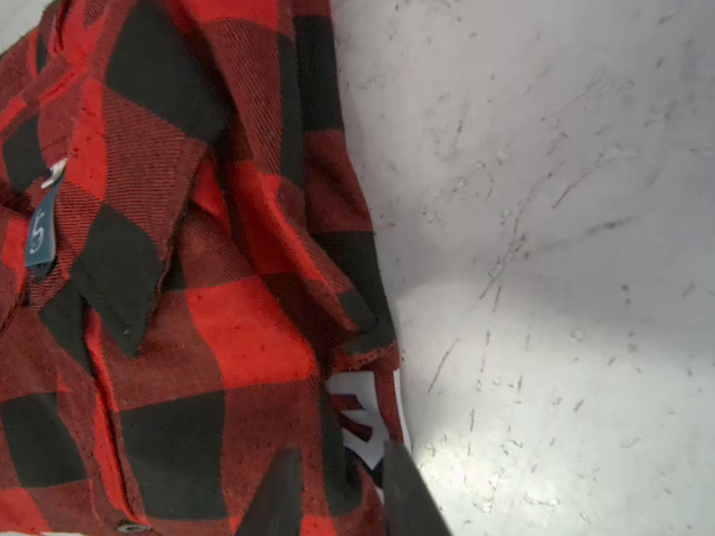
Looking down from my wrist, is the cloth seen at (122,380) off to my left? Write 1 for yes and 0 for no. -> 1
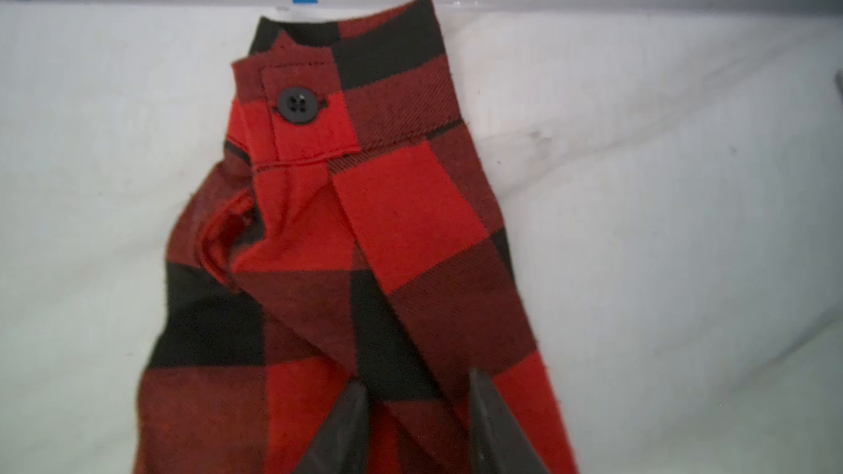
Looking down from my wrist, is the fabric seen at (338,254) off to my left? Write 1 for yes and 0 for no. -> 1
